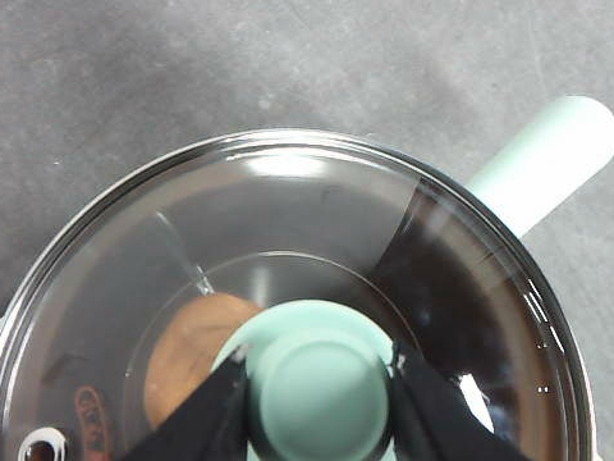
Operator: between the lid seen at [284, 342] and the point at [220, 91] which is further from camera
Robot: point at [220, 91]
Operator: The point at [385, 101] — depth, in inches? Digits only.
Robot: 14
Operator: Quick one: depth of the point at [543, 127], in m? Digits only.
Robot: 0.22
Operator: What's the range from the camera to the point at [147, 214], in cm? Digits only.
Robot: 17
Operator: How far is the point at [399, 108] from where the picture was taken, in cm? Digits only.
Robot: 35
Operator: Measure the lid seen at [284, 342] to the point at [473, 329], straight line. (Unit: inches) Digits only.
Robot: 3
